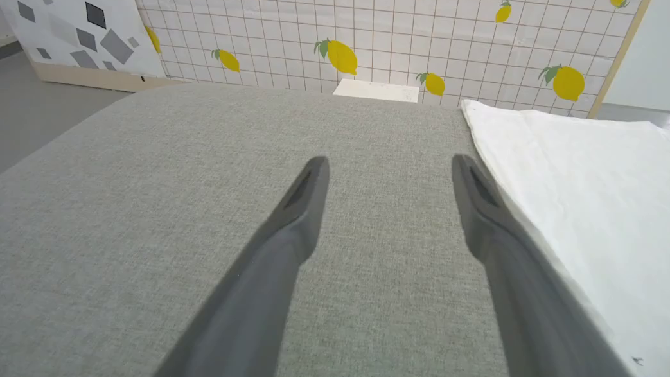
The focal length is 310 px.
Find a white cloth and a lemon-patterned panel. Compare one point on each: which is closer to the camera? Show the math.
White cloth: at (642, 214), depth ≈ 22.6 cm
Lemon-patterned panel: at (385, 7), depth ≈ 77.1 cm
Depths: 22.6 < 77.1
Answer: white cloth
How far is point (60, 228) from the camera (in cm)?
20.0
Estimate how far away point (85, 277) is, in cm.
17.2
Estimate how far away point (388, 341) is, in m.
0.152
